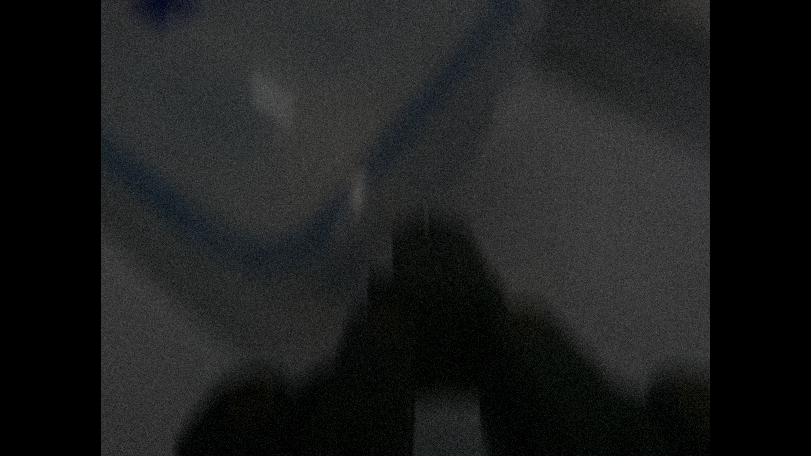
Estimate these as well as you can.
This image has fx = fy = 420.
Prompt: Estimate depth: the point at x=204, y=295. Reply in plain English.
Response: Somewhere near 15.0 centimetres.

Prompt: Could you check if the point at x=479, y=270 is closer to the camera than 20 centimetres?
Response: yes

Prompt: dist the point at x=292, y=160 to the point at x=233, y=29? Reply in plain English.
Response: My estimate is 14.0 centimetres.

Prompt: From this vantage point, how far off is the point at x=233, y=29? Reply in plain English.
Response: 19.5 centimetres from the camera.

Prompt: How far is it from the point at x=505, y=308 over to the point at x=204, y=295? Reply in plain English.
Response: Looks like 12.0 centimetres.

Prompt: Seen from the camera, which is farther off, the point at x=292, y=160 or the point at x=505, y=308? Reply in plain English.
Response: That would be the point at x=292, y=160.

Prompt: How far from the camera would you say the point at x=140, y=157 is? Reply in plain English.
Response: Maybe 9.7 centimetres.

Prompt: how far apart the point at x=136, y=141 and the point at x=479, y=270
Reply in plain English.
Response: Straight line: 8.7 centimetres.

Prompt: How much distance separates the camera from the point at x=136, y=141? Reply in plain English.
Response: Approximately 9.8 centimetres.

